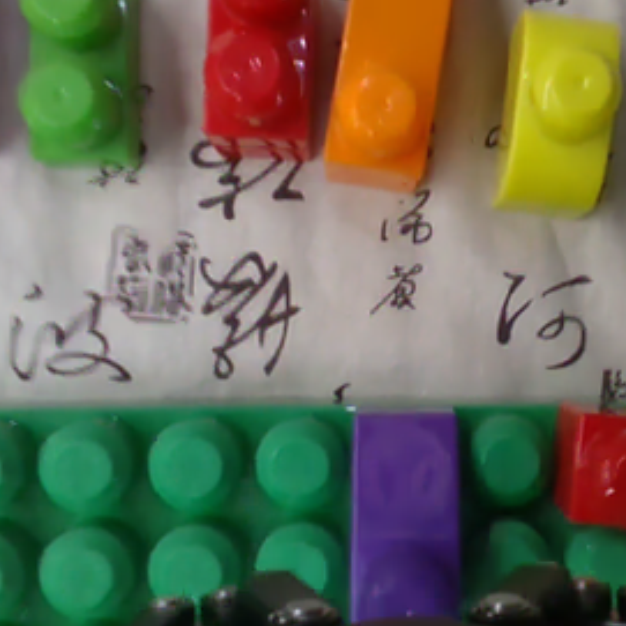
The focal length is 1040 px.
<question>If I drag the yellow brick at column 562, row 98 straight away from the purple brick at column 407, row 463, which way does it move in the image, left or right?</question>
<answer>Right.</answer>
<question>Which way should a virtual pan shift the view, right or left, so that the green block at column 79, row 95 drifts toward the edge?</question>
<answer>Right.</answer>
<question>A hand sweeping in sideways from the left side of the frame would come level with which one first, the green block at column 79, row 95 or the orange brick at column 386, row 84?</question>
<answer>The green block.</answer>
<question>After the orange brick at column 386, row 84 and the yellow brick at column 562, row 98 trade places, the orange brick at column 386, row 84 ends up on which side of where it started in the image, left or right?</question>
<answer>Right.</answer>
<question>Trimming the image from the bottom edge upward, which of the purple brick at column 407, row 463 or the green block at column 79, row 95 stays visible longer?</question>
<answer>The green block.</answer>
